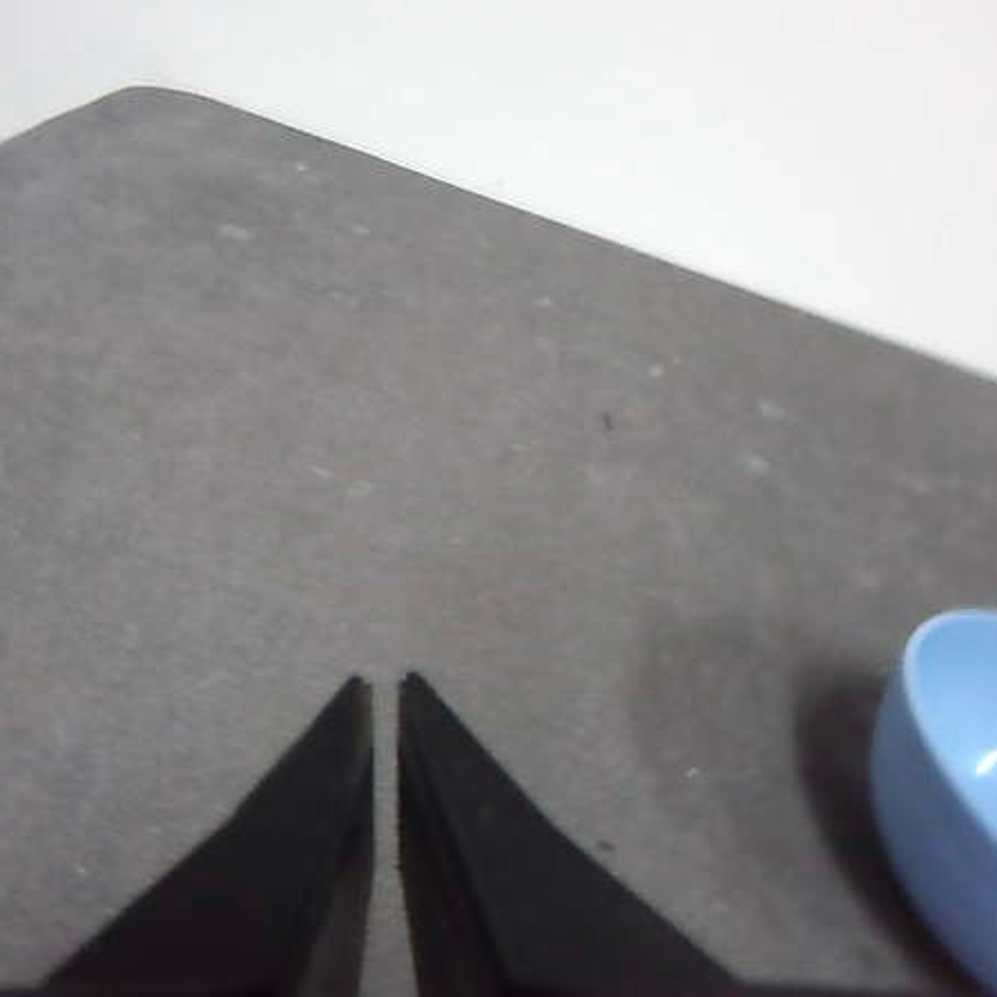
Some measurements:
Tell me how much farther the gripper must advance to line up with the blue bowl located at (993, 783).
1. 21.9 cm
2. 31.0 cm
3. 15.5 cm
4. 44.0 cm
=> 3.
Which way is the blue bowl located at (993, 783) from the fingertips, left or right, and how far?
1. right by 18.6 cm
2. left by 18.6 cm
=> 1.
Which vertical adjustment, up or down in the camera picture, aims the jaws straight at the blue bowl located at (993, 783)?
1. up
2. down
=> 2.
